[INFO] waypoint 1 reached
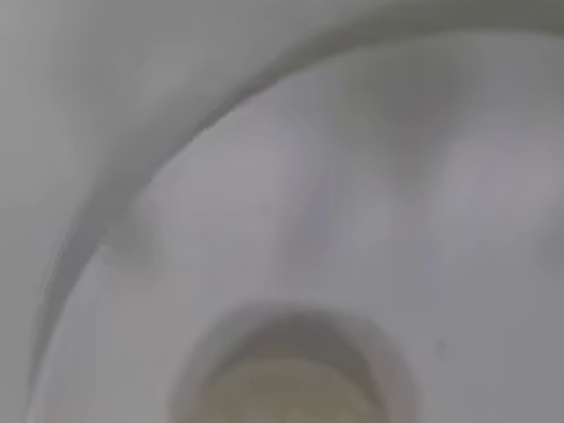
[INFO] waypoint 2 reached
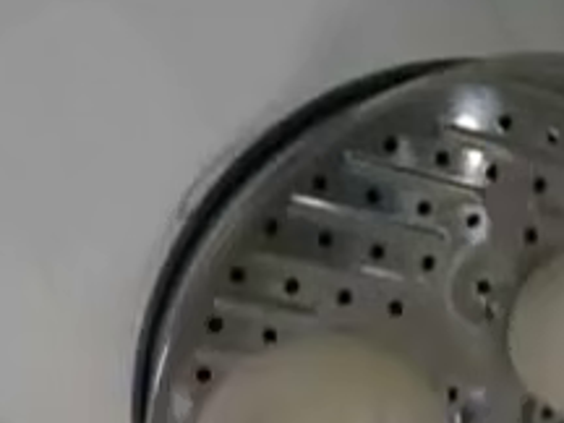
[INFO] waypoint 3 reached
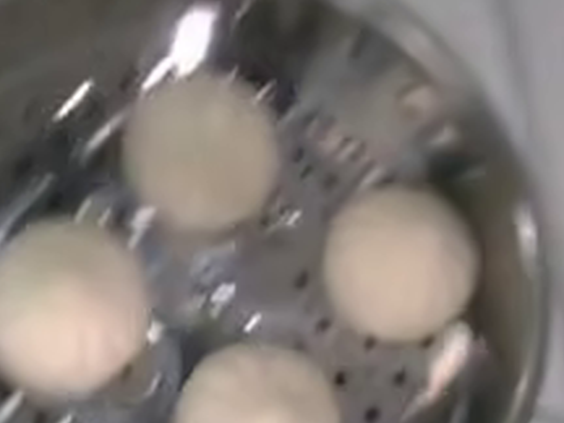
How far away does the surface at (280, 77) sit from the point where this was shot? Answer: 0.412 metres.
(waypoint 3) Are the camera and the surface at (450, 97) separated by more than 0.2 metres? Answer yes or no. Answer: Yes.
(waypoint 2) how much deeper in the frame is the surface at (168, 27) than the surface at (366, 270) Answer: 0.120 metres.
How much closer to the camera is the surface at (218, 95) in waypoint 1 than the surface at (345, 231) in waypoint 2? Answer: 0.068 metres.
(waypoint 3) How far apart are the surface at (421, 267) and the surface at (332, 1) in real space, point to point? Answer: 0.129 metres.
